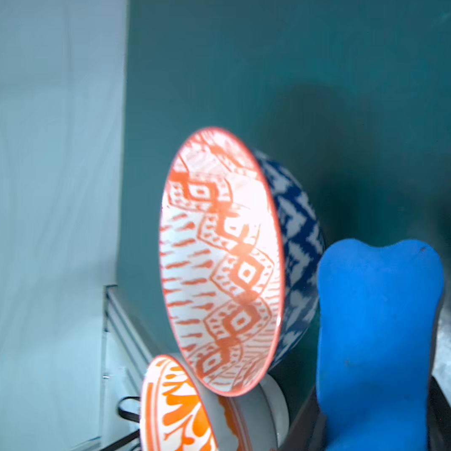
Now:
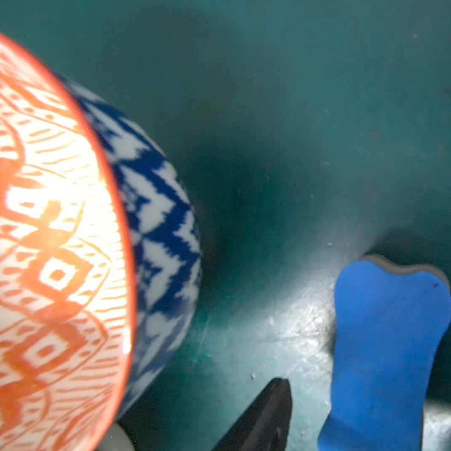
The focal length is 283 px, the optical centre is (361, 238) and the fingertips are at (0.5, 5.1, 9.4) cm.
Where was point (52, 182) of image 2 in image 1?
[245, 212]
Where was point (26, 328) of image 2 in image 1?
[232, 305]
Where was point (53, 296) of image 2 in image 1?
[244, 286]
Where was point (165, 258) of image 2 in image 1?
[301, 254]
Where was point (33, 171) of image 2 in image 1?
[236, 206]
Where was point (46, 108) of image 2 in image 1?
[243, 167]
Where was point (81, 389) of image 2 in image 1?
[257, 347]
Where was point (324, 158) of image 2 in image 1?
[409, 175]
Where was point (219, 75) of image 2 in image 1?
[335, 126]
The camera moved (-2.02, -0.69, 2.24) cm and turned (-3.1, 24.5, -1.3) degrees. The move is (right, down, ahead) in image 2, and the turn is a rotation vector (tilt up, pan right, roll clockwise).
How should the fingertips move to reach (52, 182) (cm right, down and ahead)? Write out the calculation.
In image 1: (245, 212)
Lens distortion: small
Without the rotation = (245, 212) rotated by (3.1, -24.5, 1.3) degrees = (59, 179)
Disparity in x = 59 - 52 = 7 px, too small to triangulate
Estimated depth ≈ 11.3 cm
Right of the camera = (x - centre x) * depth / focal length = (52 - 361) * 11.3 / 283 = -12.3 cm
Down from the camera = (y - centre y) * depth / focal length = (182 - 238) * 11.3 / 283 = -2.2 cm
From the fingertips = (right, down, depth) - fingertips = (-12.3, -2.2, 11.3) - (0.5, 5.1, 9.4) = (-12.8, -7.3, 1.9) cm
Is that point where the fingertips would close? no
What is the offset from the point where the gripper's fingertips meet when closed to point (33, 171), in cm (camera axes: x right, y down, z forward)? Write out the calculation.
In image 1: (236, 206)
Lens distortion: small
Without the rotation = (236, 206) rotated by (3.1, -24.5, 1.3) degrees = (42, 169)
Disparity in x = 42 - 33 = 9 px, too small to triangulate
Estimated depth ≈ 11.0 cm
Right of the camera ≈ -12.8 cm
Down from the camera ≈ -2.4 cm
From the fingertips = (right, down, depth) - fingertips = (-12.8, -2.4, 11.0) - (0.5, 5.1, 9.4) = (-13.3, -7.5, 1.6) cm
Is that point where the fingertips would close? no
